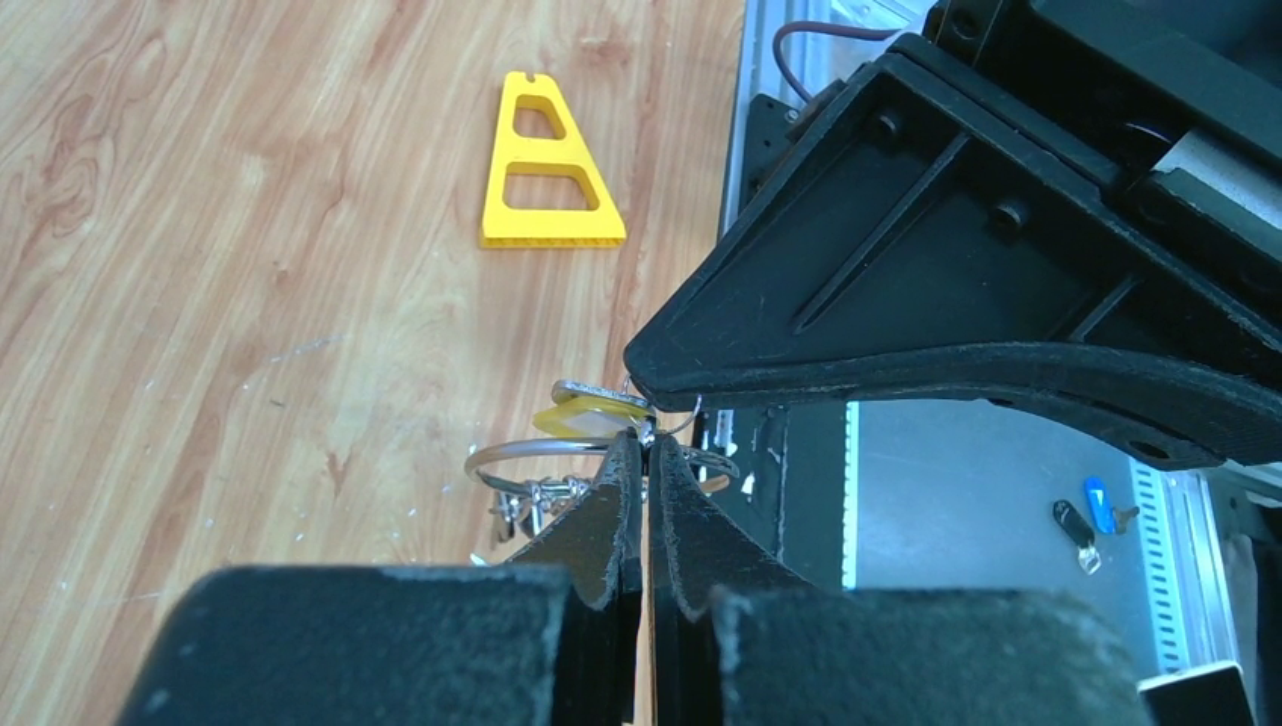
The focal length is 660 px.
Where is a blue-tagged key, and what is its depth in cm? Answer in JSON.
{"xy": [1096, 498], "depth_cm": 58.5}
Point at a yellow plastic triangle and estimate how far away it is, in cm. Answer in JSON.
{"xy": [554, 158], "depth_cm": 43.7}
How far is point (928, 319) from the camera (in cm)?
12.7
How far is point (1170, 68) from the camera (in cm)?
10.0
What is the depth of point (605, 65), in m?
0.49
